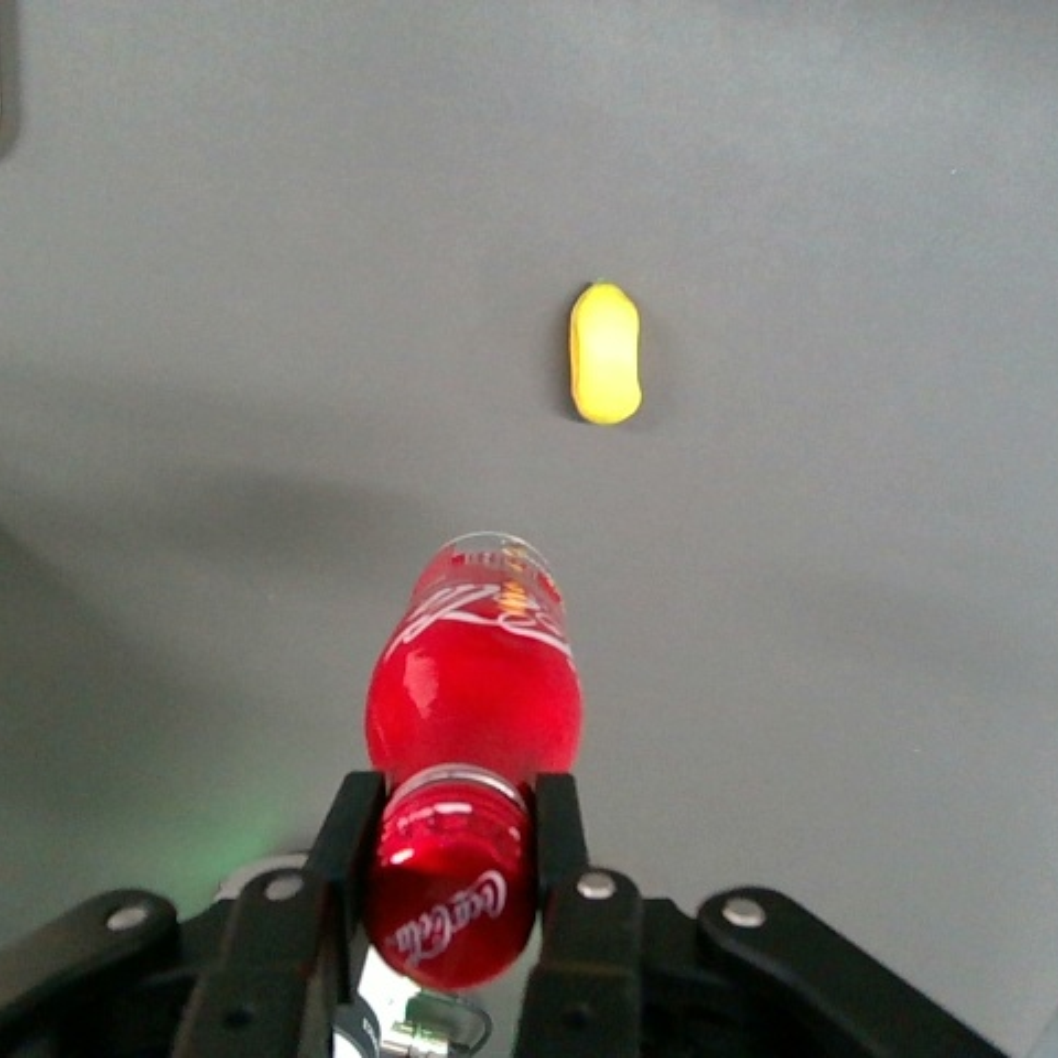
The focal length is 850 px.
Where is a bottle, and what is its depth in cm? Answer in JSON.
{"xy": [474, 688], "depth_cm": 17.4}
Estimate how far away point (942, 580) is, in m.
0.616
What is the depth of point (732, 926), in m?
0.100
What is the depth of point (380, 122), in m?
0.500
